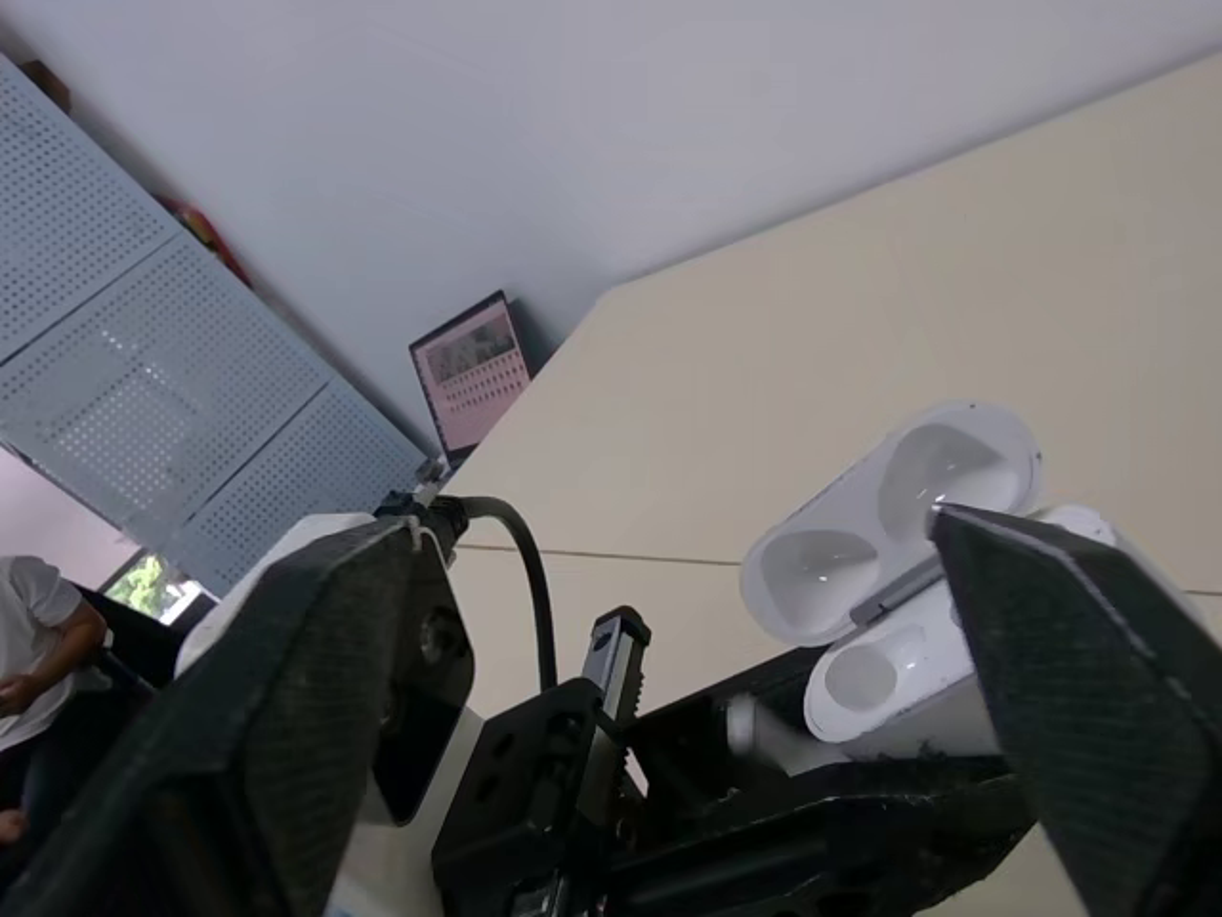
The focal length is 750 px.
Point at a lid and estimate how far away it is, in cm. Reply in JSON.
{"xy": [969, 453], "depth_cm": 10.5}
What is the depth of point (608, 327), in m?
0.782
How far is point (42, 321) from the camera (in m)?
1.171
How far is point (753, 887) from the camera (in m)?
0.110
